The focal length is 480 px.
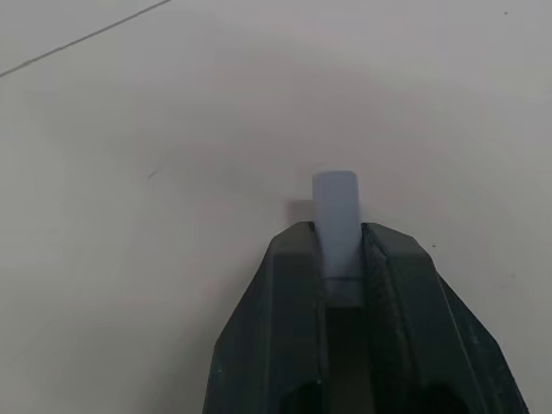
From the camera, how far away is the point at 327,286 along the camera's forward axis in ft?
0.28

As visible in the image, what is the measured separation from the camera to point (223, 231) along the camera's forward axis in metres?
0.11

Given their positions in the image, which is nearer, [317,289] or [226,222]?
[317,289]

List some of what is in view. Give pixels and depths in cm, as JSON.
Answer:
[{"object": "cap", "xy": [338, 213], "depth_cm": 9.2}]

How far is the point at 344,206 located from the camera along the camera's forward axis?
9.2 cm

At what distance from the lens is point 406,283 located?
0.07 m

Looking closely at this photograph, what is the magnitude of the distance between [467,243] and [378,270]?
3.5cm

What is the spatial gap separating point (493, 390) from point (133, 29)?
0.470 ft

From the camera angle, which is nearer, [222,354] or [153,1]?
[222,354]

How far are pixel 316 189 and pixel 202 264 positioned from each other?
0.095ft

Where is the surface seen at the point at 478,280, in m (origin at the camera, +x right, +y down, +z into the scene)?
(0.042, 0.015, 0.097)

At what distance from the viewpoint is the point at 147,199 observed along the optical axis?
0.366 ft

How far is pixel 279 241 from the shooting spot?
86 millimetres

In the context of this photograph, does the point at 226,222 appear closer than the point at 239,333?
No

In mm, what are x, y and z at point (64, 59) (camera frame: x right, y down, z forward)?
(-64, -45, 147)

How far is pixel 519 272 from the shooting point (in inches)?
3.82

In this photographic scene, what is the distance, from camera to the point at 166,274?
3.96 inches
